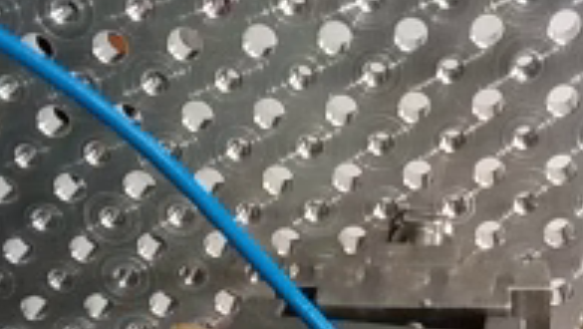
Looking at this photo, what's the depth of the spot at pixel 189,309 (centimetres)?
28 centimetres
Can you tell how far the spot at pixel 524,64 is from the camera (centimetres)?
24 centimetres
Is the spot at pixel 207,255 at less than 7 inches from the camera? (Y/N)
N
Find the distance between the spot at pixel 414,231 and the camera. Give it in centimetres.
26 centimetres
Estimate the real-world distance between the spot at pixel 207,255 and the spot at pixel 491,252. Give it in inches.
3 inches
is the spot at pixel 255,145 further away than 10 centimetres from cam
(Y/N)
Y
